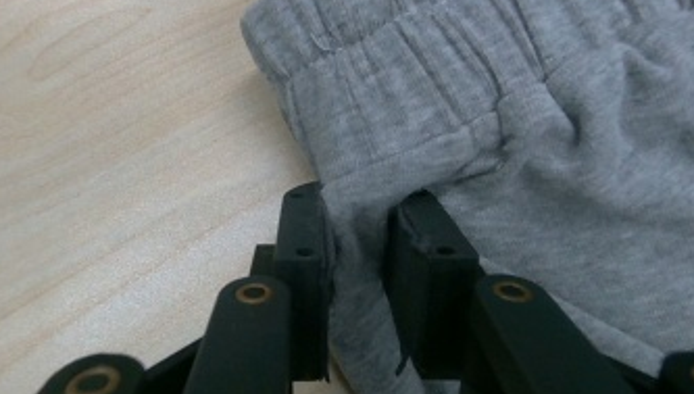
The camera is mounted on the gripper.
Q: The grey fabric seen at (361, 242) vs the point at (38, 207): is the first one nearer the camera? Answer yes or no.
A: Yes
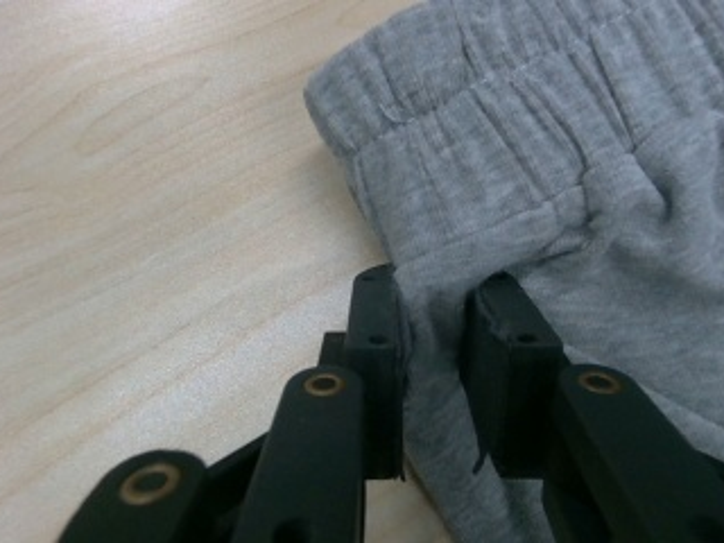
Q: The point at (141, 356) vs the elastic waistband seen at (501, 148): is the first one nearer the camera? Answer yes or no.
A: No
